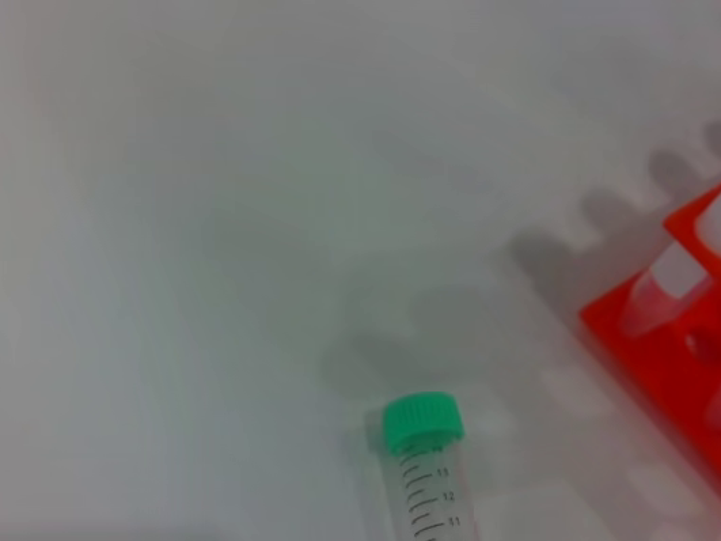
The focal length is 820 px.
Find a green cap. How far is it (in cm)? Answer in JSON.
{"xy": [420, 422], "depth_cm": 20.8}
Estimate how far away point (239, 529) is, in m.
0.203
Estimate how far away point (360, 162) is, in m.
0.272
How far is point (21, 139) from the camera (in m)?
0.248
